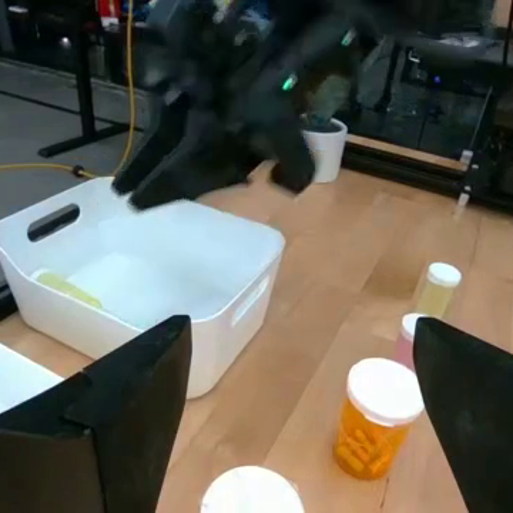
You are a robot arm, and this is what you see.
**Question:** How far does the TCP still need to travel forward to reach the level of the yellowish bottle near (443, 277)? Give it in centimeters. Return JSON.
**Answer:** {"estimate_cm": 25.5}

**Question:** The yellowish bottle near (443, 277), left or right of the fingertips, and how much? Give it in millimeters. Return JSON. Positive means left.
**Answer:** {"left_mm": -138}

